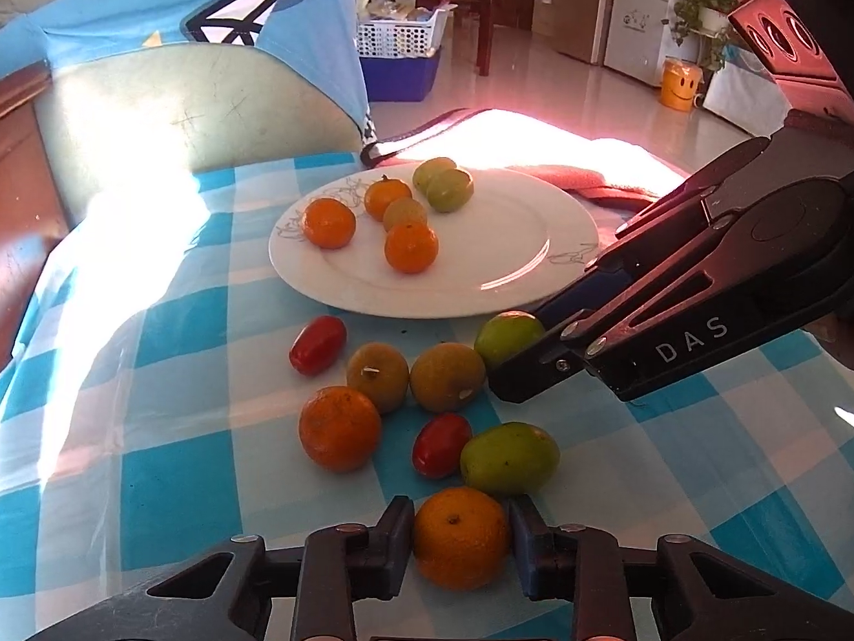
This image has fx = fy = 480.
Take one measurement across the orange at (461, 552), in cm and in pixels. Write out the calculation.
True span ~ 3.1 cm
Opposite edges: (461, 487), (461, 590)
Span in pixels = 590 - 487 = 103 px
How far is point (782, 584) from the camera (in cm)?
6.8
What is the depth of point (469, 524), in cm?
13.3
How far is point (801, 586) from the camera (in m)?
0.152
